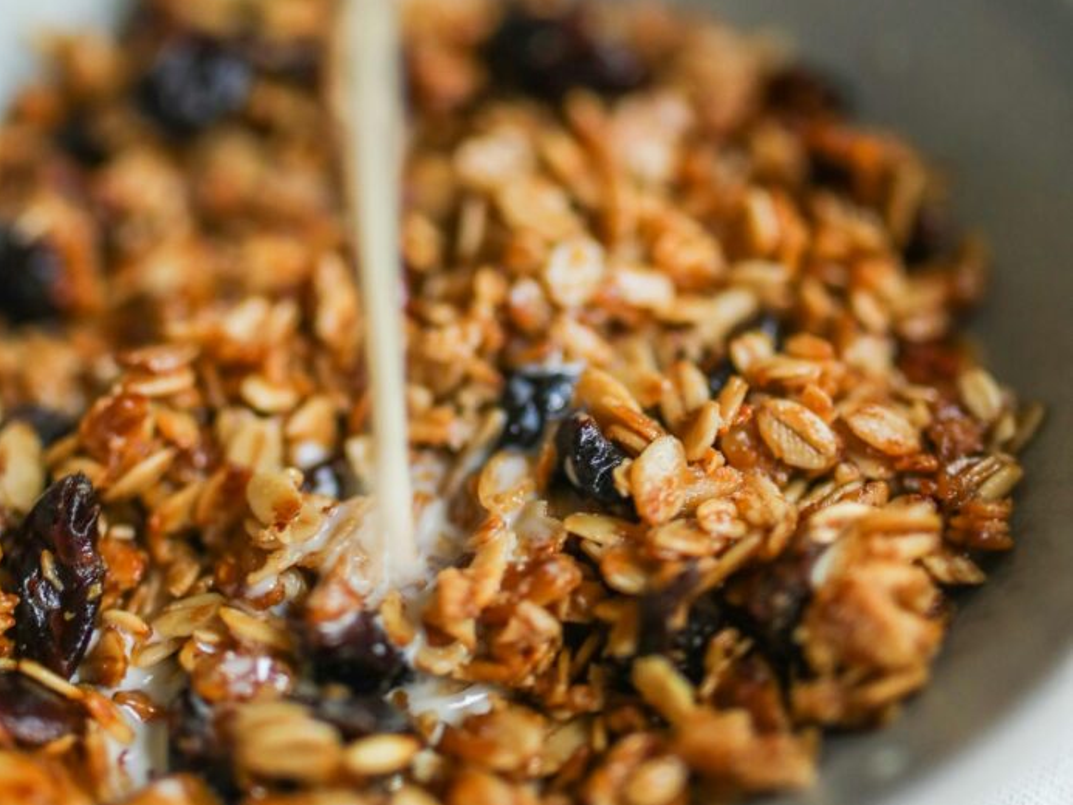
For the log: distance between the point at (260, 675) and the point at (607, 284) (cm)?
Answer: 5 centimeters
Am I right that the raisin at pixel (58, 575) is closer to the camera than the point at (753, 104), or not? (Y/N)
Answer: Y
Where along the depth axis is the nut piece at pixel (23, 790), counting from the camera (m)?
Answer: 0.22 meters
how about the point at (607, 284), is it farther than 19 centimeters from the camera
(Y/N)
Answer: Y
